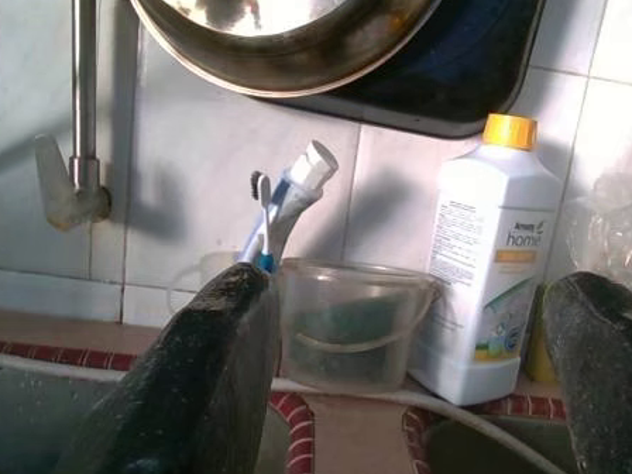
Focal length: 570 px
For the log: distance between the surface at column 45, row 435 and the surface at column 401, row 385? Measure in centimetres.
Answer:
~27.8 centimetres.
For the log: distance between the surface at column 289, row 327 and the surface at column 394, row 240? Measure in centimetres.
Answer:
~14.5 centimetres.
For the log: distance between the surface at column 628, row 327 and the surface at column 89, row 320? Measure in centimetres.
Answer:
~51.4 centimetres.
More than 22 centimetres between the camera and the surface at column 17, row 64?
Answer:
Yes.
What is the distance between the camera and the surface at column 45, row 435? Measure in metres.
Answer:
~0.450 metres.
